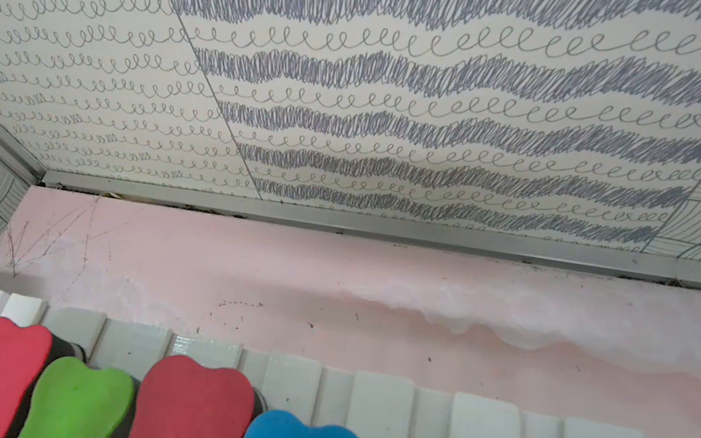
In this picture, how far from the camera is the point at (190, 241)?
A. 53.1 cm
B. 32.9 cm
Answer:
A
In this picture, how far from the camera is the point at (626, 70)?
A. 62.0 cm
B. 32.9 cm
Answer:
B
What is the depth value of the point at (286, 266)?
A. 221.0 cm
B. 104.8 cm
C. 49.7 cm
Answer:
C
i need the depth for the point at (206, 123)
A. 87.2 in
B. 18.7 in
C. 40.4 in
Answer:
B
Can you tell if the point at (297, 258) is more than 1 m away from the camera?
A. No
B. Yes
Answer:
A
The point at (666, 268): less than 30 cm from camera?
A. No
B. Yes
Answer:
A
